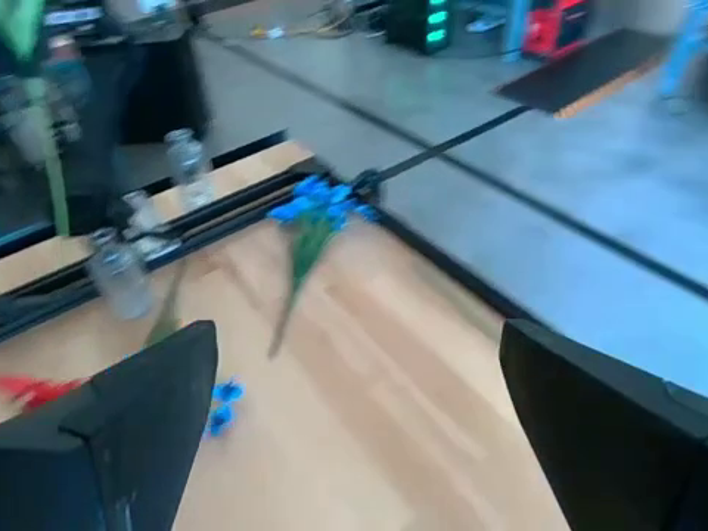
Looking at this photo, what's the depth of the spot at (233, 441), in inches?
approximately 19.9 in
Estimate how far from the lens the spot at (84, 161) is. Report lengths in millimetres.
approximately 587 mm
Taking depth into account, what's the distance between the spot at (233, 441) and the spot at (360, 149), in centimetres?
approximately 223.0 cm
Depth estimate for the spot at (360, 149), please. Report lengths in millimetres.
approximately 2578 mm
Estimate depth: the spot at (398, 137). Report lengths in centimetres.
approximately 265.2 cm
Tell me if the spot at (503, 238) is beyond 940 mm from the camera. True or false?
true
